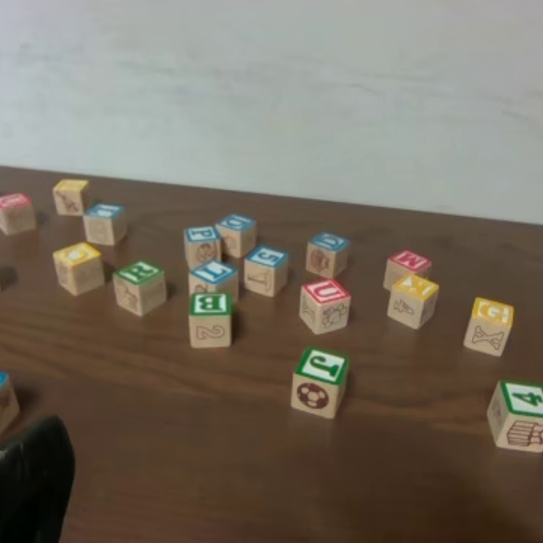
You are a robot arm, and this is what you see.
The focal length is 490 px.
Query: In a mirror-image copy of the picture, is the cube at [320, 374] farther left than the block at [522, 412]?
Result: no
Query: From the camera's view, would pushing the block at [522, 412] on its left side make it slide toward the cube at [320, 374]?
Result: no
